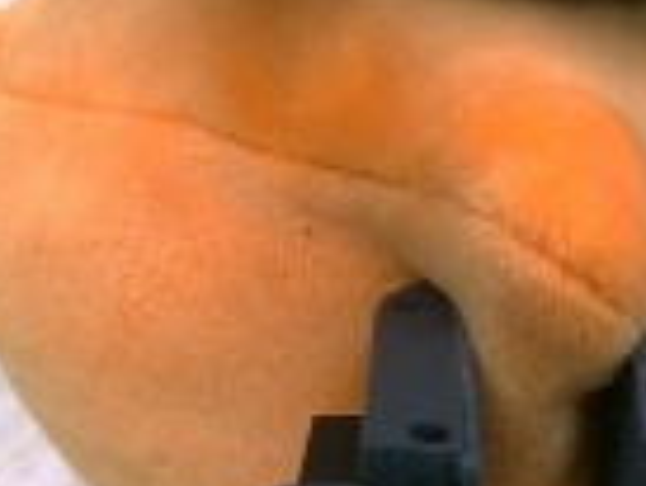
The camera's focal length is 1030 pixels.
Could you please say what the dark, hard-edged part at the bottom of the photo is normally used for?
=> Gripping and holding objects.
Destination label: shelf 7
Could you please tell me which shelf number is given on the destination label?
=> The destination label gives shelf 7.
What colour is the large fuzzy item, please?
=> Orange.
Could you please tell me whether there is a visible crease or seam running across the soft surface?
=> Yes, there is.
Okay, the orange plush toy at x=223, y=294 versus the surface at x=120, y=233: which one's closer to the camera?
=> The orange plush toy at x=223, y=294
